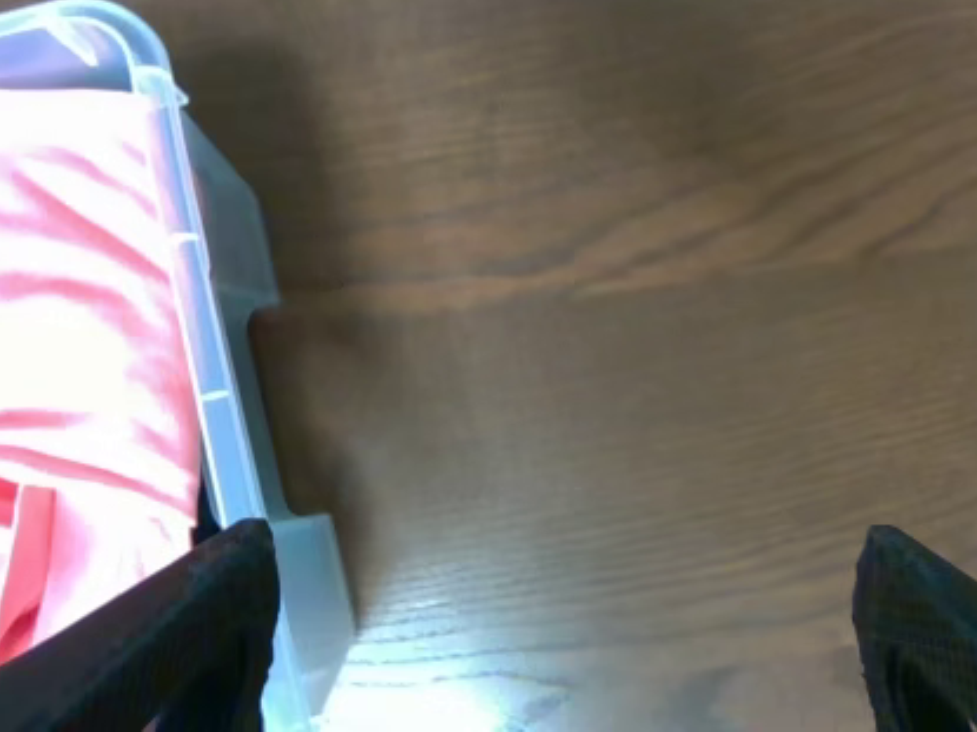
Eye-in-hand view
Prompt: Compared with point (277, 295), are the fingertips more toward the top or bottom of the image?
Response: bottom

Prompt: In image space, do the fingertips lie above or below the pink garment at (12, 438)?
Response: below

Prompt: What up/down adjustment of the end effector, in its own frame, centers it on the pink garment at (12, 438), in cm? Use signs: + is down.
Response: 6.2

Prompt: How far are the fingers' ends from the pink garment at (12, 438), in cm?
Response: 21.7

